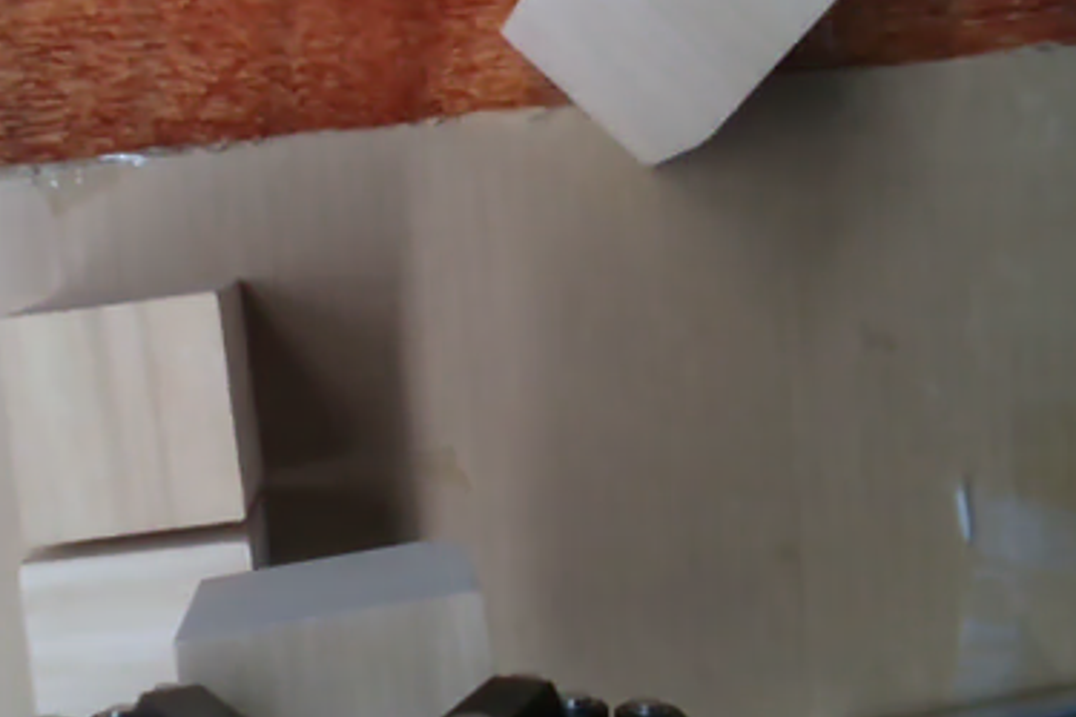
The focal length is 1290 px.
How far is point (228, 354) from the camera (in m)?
0.338
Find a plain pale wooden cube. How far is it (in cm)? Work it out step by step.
Position in the image: (127, 391)
Edge pixels: (116, 305), (146, 532)
Apparent span = √((146 − 116)² + (532 − 305)²) = 229 px
Physical span ≈ 6.0 cm
Depth = focal length × physical span / apparent span = 1290 × 6.0 / 229 = 33.8 cm
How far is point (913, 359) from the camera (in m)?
0.400
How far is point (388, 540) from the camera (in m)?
0.401
